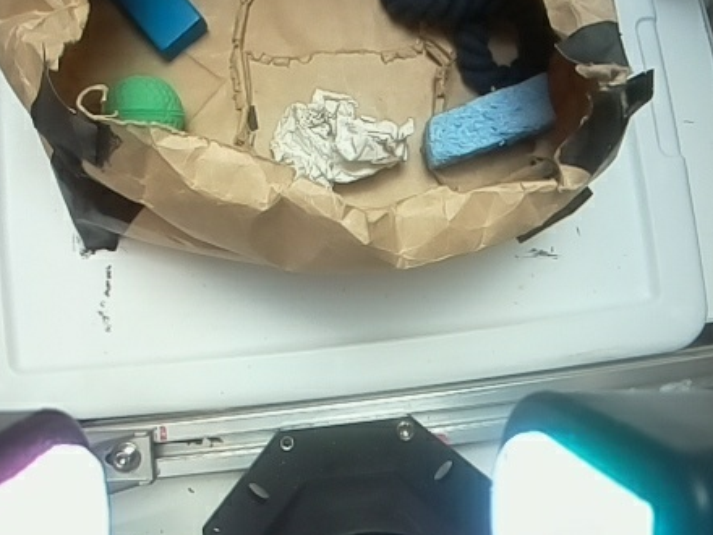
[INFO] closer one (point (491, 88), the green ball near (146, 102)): The green ball near (146, 102).
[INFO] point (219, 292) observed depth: 29.3cm.
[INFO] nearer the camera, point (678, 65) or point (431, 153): Point (431, 153).
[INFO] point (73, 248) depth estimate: 28.6cm.
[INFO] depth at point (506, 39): 30.2cm.
